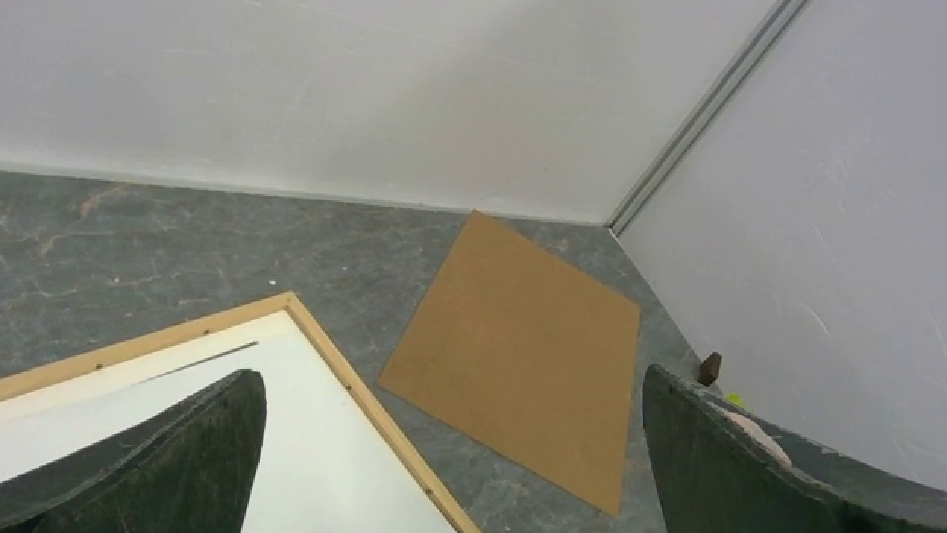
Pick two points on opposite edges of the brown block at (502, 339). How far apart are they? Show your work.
True size ≈ 30.5 cm
Edge pixels: (426, 296), (630, 412)
Size in the image = √((630 − 426)² + (412 − 296)²) = 235 px
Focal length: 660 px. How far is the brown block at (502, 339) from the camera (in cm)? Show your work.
Depth = focal length × true size / size in the image = 660 × 30.5 / 235 = 85.7 cm
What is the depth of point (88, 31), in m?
0.635
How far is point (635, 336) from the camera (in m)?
0.974
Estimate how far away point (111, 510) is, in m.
0.083
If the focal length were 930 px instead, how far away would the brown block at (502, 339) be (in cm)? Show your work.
Depth = focal length × true size / size in the image = 930 × 30.5 / 235 = 120.7 cm
